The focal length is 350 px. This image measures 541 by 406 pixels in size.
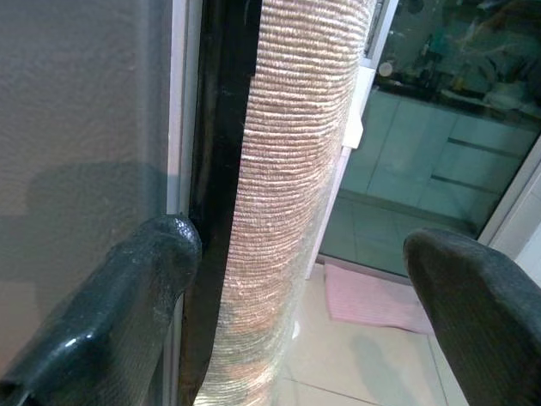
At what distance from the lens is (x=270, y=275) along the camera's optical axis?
0.384ft

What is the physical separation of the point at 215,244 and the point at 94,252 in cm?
4.6

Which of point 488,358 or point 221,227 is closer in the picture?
point 488,358

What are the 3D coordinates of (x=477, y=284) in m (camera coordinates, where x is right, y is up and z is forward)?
(0.042, -0.016, 0.070)

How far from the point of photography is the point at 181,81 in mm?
82

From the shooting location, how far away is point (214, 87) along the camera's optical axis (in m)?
0.080

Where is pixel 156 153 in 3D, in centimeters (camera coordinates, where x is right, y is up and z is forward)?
(-3.1, 1.3, 9.4)

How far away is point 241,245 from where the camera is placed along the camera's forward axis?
0.344 feet

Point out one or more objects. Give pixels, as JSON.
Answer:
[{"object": "pink mat", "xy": [373, 299]}]

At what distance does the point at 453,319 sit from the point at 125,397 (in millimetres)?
70

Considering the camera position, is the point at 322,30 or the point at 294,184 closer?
the point at 322,30

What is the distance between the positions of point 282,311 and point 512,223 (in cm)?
126.8

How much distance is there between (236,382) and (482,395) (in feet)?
0.327

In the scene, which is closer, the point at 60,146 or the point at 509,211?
the point at 60,146

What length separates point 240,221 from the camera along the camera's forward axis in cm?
10.1

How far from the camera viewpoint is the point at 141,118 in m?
0.091

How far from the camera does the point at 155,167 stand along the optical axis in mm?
96

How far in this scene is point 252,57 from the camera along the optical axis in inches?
3.02
